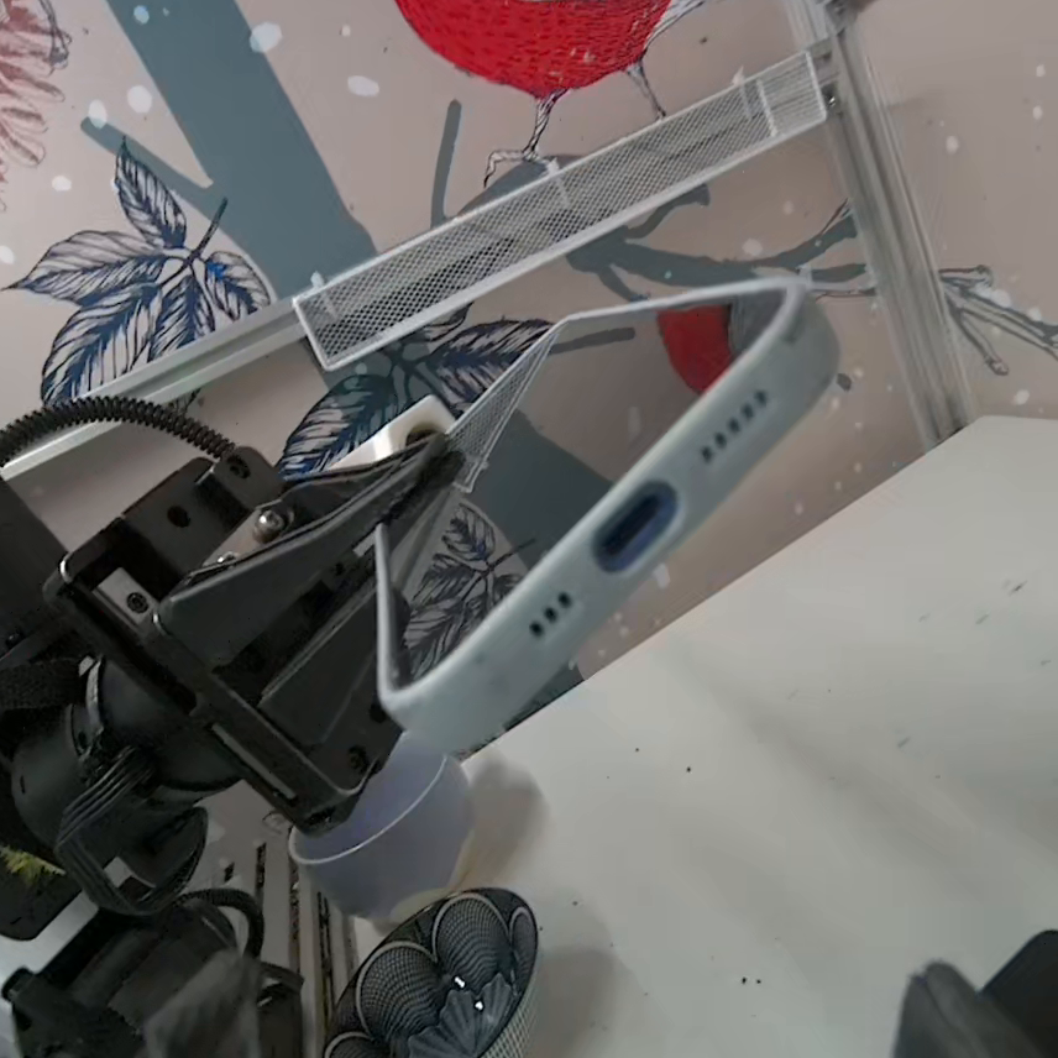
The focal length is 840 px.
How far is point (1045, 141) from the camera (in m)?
0.661
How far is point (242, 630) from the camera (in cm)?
21.4
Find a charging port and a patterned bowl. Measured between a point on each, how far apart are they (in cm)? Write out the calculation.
Charging port: at (642, 523), depth ≈ 9.7 cm
Patterned bowl: at (435, 1012), depth ≈ 43.7 cm
Offset in the image plane ≈ 25.3 cm
Depth offset = 43.7 − 9.7 = 34.0 cm
Total distance = √(offset in the image plane² + depth offset²) = √(25.3² + 34.0²) = 42.4 cm
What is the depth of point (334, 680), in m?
0.223
